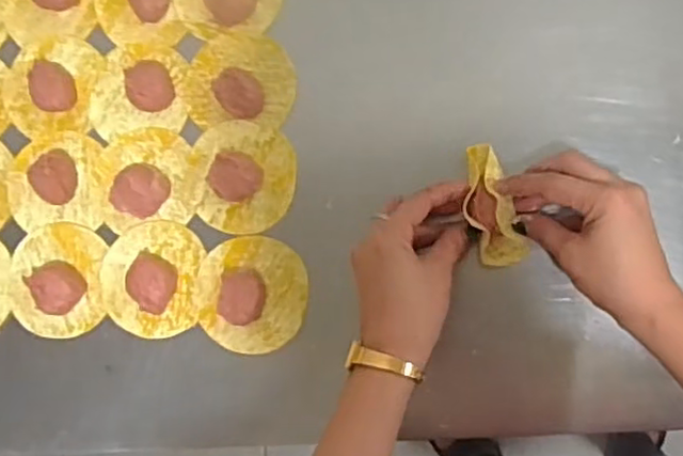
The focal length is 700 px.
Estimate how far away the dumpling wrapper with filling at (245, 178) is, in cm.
51.2
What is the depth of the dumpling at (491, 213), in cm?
48.4
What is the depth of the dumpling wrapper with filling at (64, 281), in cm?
51.6
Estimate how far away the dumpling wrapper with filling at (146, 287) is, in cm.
51.1
